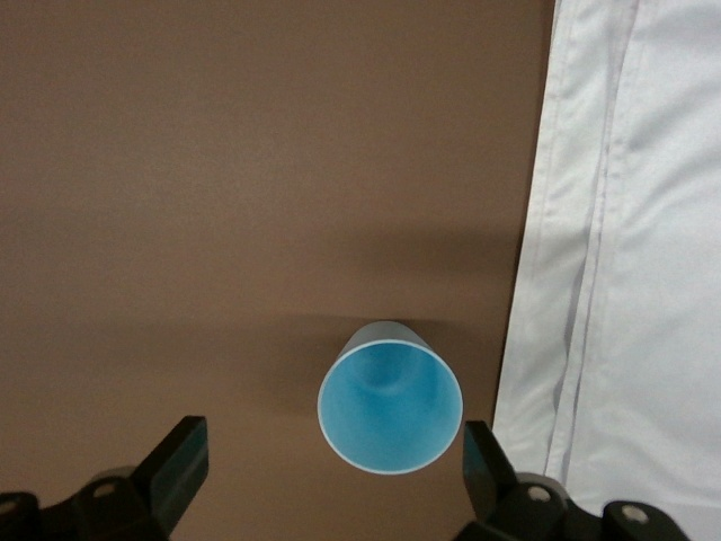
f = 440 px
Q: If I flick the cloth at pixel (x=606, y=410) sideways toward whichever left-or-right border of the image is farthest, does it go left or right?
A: left
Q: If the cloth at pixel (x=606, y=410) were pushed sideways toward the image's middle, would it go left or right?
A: left
